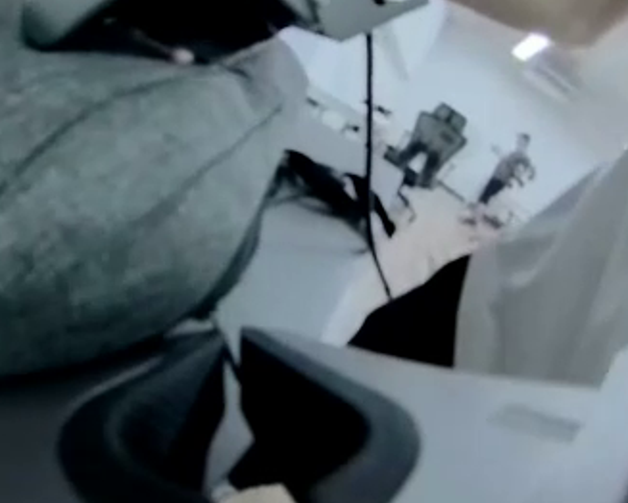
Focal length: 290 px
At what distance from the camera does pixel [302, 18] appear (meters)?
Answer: Along the camera's viewing axis, pixel [302, 18] is 0.110 m out.
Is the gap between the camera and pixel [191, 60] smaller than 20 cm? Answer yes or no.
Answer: yes
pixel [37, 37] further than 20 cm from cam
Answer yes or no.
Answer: no
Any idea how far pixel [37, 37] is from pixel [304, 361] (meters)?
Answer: The distance from pixel [37, 37] to pixel [304, 361] is 0.165 m.
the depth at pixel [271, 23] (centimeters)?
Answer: The distance from the camera to pixel [271, 23] is 12.4 cm.
